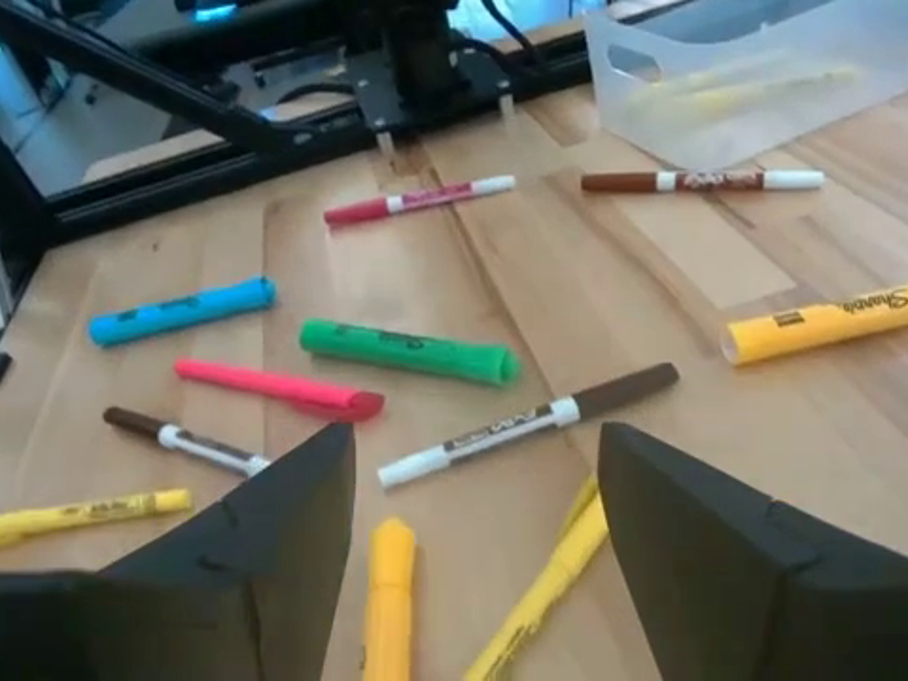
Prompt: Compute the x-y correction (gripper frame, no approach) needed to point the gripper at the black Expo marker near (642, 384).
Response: right 84 millimeters / down 54 millimeters

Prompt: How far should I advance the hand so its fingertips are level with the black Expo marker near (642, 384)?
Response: 146 millimeters

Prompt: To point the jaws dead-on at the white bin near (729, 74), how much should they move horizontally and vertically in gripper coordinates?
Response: right 169 millimeters / up 78 millimeters

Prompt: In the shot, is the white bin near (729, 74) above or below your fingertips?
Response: above

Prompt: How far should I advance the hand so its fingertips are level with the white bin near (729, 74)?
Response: 295 millimeters

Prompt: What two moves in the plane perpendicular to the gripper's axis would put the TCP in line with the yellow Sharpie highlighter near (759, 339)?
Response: right 132 millimeters / down 34 millimeters

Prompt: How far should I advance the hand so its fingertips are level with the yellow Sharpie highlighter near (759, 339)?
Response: 148 millimeters

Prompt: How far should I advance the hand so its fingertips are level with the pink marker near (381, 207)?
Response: 342 millimeters

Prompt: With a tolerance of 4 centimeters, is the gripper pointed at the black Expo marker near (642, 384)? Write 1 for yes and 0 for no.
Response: 0

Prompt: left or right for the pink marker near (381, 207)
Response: left

